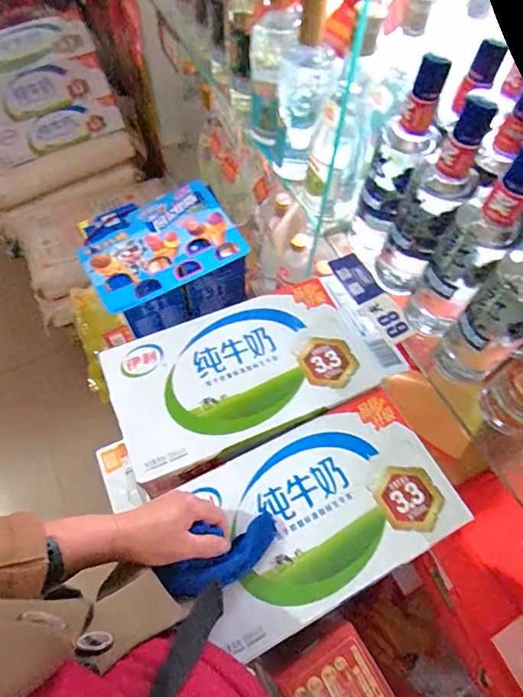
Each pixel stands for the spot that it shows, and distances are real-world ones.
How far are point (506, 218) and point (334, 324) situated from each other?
0.929 ft

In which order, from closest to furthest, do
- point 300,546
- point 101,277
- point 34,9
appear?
point 300,546 → point 101,277 → point 34,9

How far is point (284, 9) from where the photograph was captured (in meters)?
0.609

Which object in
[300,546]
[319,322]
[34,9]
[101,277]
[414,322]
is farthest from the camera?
[34,9]

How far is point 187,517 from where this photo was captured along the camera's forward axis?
0.472 meters

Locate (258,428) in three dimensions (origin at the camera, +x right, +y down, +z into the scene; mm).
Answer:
(-3, 102, 593)

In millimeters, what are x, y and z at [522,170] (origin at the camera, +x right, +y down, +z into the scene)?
(231, -158, 411)

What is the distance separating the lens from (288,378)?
0.633m

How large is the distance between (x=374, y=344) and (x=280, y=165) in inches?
12.10

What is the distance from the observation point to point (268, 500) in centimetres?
56.0

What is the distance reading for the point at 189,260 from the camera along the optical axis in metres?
0.912

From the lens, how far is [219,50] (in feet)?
2.547

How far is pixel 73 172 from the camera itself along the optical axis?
4.159ft

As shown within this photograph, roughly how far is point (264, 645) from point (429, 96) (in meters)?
0.594

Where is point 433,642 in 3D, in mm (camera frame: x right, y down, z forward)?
(338, 578, 913)

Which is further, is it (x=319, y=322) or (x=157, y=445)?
(x=319, y=322)

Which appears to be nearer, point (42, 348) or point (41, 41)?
point (41, 41)

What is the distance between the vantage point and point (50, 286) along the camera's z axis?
1.170 meters

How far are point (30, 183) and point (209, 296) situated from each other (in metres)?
0.649

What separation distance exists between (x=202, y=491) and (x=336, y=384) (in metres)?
0.223

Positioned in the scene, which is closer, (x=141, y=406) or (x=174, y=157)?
(x=141, y=406)

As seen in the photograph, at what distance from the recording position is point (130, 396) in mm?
611

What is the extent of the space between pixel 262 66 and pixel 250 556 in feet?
2.173
